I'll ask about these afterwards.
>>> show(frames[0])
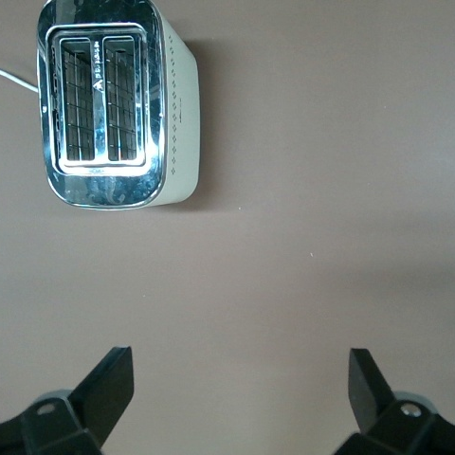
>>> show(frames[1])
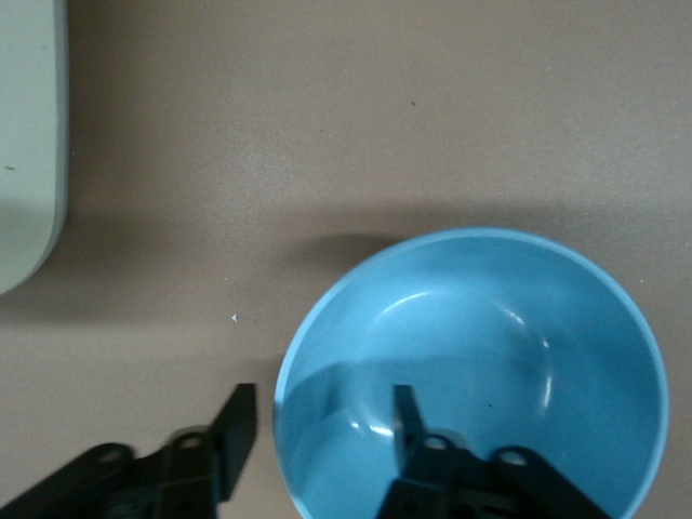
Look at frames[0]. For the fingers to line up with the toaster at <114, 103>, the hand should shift 18 cm to the left.
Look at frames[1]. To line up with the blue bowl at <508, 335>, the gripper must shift right.
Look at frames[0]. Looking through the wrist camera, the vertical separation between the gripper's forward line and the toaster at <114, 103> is 20 cm up.
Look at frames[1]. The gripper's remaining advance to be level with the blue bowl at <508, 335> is 2 cm.
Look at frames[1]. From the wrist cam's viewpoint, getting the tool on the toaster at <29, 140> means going up.
